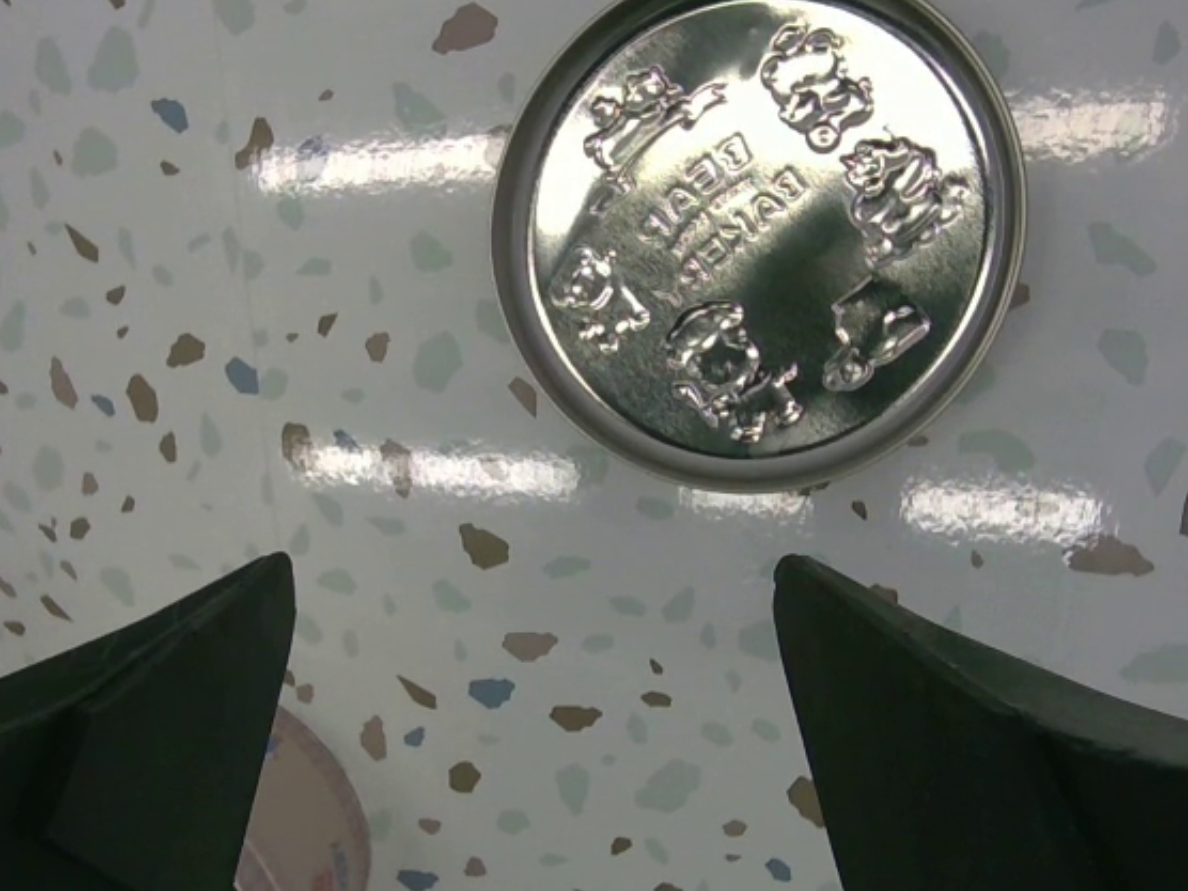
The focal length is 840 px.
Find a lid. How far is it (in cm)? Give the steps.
Location: (763, 199)
Edge pixels: (527, 103), (992, 335)
Span in pixels = √((992 − 527)² + (335 − 103)²) = 520 px
Actual span ≈ 13.9 cm
Distance from the camera = focal length × actual span ÷ span in pixels = 840 × 13.9 ÷ 520 = 22.5 cm
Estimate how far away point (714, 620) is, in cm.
26.9
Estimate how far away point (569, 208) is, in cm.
24.3
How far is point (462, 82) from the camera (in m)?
0.247
